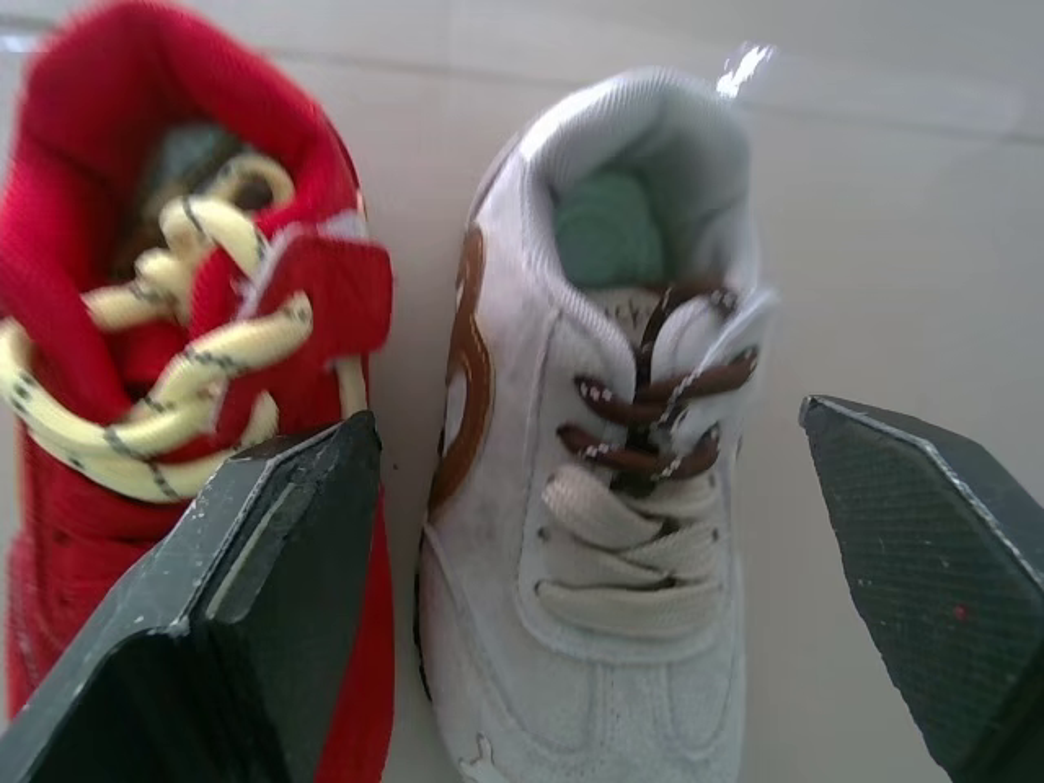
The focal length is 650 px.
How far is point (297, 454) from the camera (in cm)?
7.9
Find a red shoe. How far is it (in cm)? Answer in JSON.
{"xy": [219, 343], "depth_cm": 9.6}
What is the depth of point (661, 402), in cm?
12.2
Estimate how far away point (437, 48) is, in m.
0.183
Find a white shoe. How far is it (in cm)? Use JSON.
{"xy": [581, 588], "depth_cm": 12.7}
